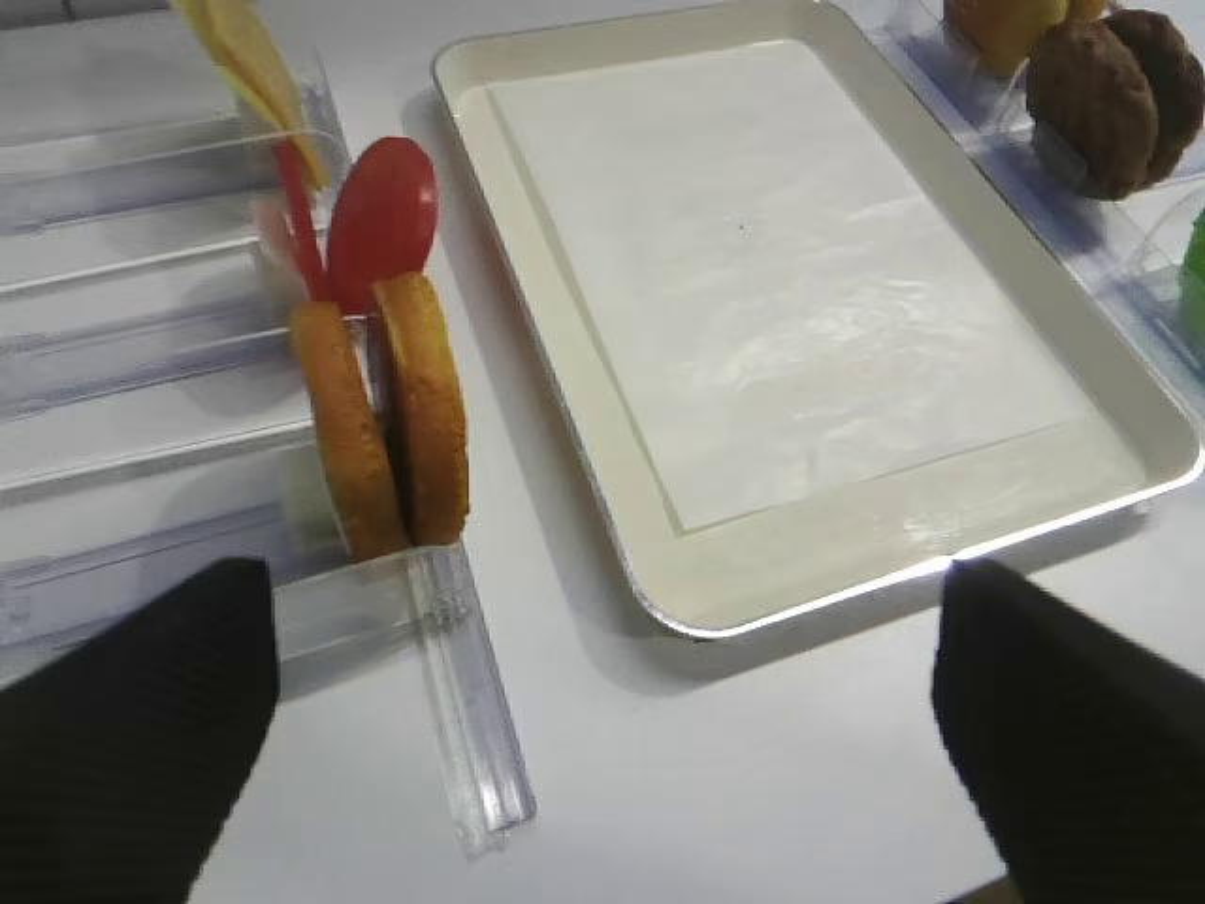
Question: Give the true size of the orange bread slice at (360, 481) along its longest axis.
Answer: 3.3 in

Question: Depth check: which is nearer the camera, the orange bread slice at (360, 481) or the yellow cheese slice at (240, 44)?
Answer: the orange bread slice

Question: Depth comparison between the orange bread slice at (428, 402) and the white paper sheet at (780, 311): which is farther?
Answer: the white paper sheet

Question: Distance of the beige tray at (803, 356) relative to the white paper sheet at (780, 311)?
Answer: 1.1 in

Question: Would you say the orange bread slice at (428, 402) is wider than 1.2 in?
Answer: no

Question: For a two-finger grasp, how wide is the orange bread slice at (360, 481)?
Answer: 0.7 in

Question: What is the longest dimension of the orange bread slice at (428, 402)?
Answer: 3.5 in

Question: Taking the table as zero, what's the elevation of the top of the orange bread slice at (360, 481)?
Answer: 3.9 in

